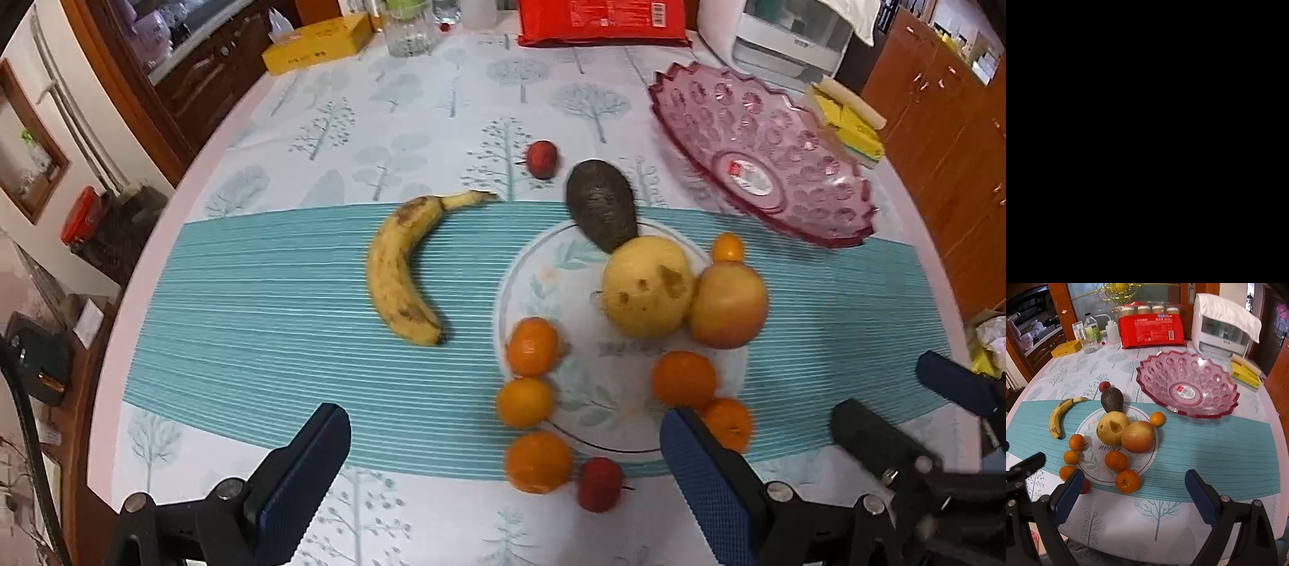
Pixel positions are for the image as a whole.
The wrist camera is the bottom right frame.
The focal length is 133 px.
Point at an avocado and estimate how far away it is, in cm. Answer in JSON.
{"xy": [1112, 401], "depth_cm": 29.9}
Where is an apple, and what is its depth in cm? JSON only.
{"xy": [1137, 436], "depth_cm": 22.9}
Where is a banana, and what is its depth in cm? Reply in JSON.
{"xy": [1054, 419], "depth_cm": 31.6}
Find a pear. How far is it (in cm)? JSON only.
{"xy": [1112, 428], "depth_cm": 26.0}
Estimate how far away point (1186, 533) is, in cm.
18.8
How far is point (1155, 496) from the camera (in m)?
0.234
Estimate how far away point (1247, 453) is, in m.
0.247
